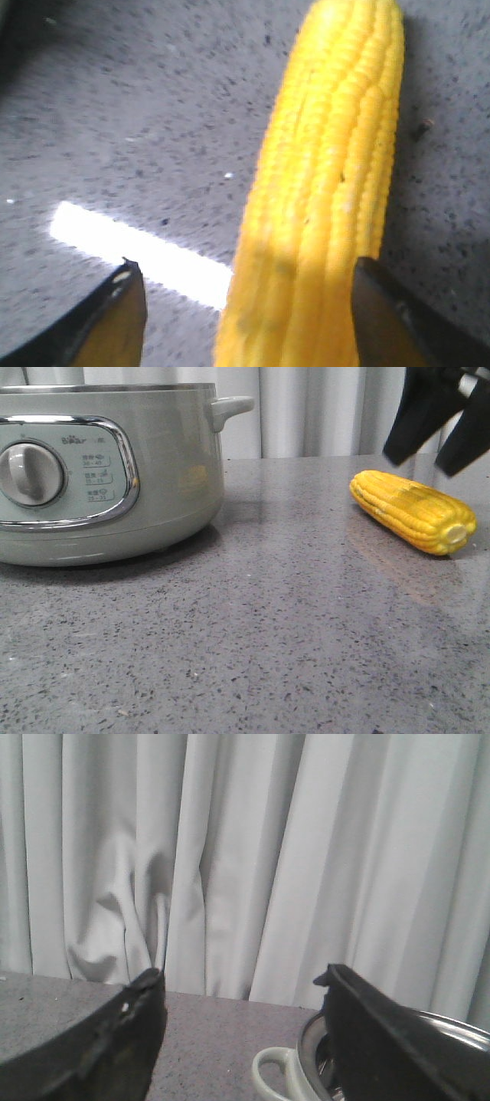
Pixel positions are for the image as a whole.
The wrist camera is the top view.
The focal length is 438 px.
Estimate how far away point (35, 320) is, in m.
0.21
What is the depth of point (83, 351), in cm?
8.0
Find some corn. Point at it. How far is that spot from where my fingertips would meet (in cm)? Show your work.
Where the fingertips would meet: at (248, 290), depth ≈ 11.7 cm
Corn: at (323, 199), depth ≈ 15.3 cm
Ahead = object depth - fingertip depth = 15.3 - 11.7 = 3.6 cm
Right of the fingertips ≈ 2.6 cm
Down from the fingertips ≈ -2.2 cm
Distance = sqrt(ahead^2 + right^2 + down^2) = sqrt(3.6^2 + 2.6^2 + (-2.2)^2) = 5.0 cm
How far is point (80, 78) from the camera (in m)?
0.23
